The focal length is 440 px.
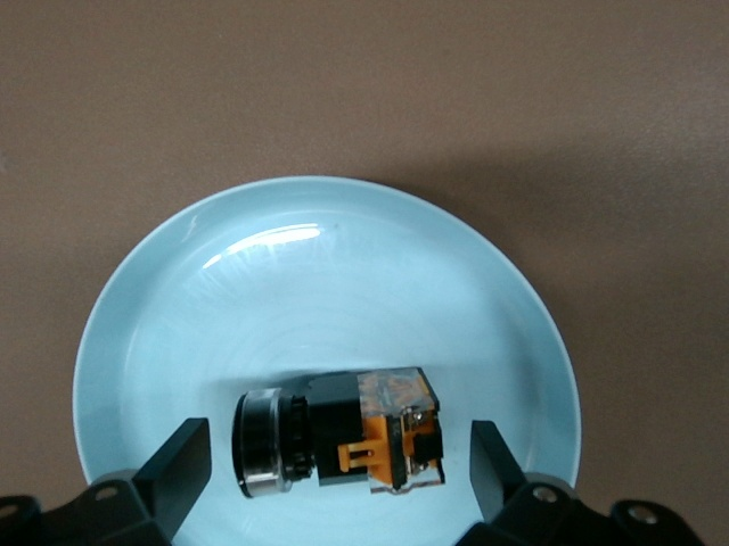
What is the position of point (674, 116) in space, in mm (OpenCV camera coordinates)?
(105, -55, 150)

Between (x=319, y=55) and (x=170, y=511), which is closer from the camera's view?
(x=170, y=511)

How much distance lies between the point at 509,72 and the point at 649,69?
47mm

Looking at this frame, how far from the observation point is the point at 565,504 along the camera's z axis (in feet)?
0.334

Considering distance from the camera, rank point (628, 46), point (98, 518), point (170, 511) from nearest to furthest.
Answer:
point (98, 518) < point (170, 511) < point (628, 46)

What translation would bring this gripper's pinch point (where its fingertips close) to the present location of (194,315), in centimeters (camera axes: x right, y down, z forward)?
(-5.6, -4.8, 0.4)

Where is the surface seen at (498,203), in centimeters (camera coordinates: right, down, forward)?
(4.7, -2.7, 15.9)

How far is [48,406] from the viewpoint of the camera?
0.189 meters

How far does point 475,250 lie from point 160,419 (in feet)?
0.456

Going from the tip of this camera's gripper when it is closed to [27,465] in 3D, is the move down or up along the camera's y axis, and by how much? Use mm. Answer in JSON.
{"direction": "down", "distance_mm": 21}

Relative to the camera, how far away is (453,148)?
158mm

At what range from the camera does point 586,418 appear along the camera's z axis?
16.9cm

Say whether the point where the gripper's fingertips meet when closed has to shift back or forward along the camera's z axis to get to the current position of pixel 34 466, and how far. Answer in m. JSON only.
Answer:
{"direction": "forward", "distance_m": 0.030}

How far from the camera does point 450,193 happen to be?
16.0 cm

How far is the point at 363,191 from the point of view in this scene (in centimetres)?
14.4

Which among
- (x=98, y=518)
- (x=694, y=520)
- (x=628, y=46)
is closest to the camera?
(x=98, y=518)

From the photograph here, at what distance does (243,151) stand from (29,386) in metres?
0.138

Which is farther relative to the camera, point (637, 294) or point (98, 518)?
point (637, 294)

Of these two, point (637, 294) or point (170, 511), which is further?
point (637, 294)

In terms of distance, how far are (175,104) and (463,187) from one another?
0.364 feet

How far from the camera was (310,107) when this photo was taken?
16.0 centimetres

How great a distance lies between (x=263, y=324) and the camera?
166 millimetres

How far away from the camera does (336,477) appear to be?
0.140 metres

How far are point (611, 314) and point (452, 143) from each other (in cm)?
8.6

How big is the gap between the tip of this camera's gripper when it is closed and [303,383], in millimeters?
26

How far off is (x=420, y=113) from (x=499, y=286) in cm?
6.7

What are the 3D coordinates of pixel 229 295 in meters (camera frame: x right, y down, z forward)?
(-0.052, 0.006, 0.165)
